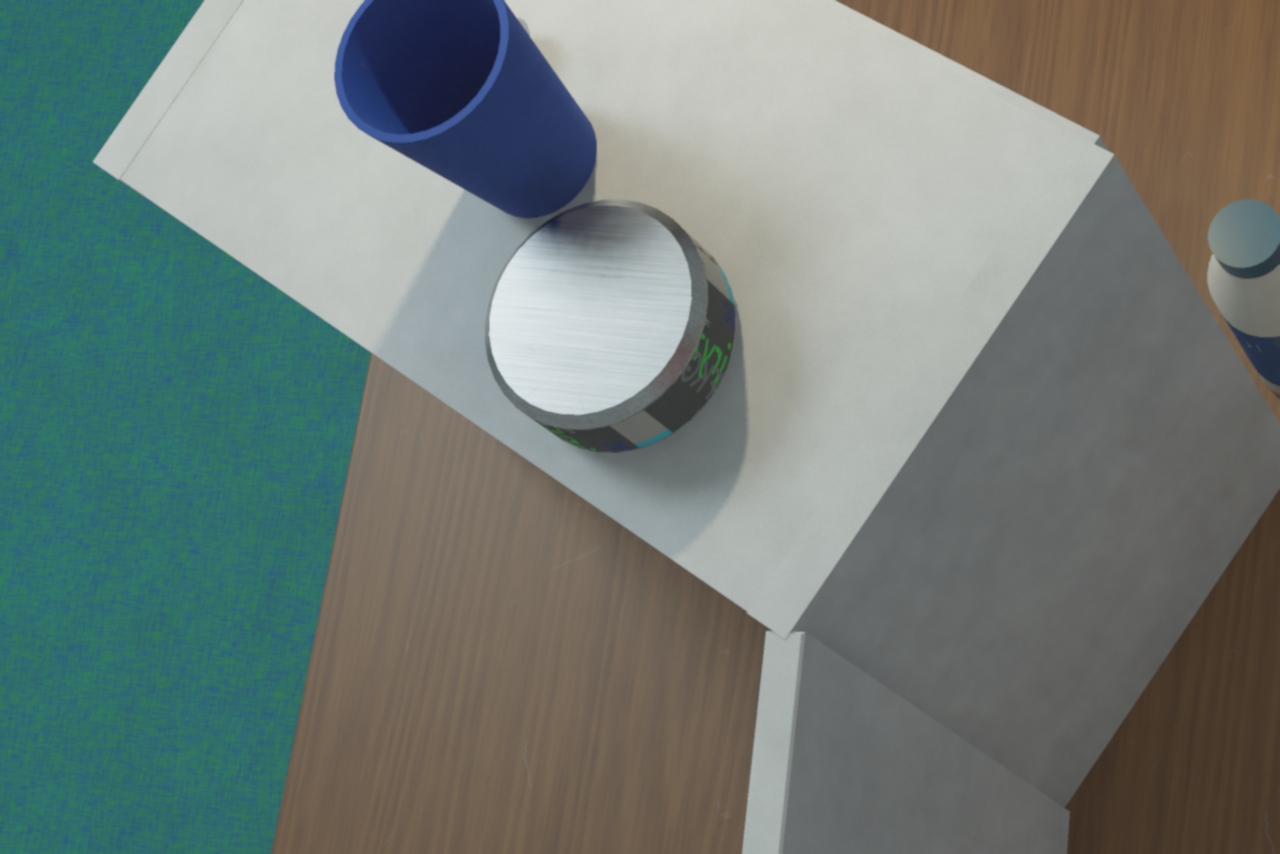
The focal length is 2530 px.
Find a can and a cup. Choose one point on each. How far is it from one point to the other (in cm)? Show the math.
Can: pixel (610, 326), depth ≈ 86.8 cm
Cup: pixel (438, 73), depth ≈ 91.9 cm
Difference in the image plane ≈ 11.3 cm
Depth difference = 91.9 − 86.8 = 5.1 cm
Distance = √(difference in the image plane² + depth difference²) = √(11.3² + 5.1²) = 12.4 cm
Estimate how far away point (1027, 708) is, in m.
1.04
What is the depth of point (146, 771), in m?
2.32
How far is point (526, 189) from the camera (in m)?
0.91
